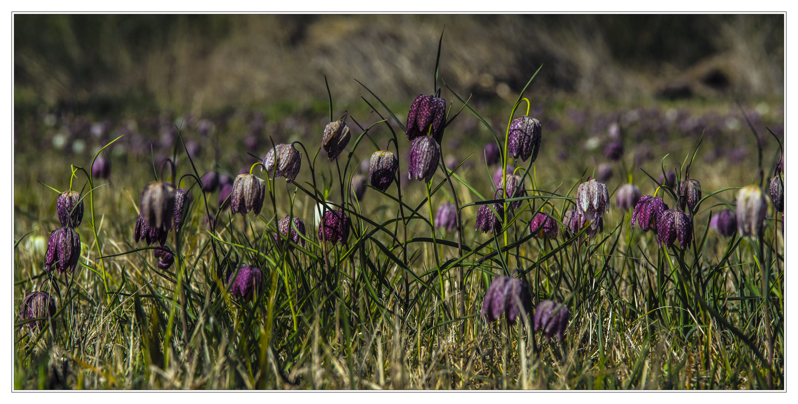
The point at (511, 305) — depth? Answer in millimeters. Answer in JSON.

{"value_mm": 532}

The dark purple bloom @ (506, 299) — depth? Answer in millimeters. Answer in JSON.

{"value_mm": 532}

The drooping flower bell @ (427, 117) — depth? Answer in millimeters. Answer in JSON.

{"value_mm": 550}

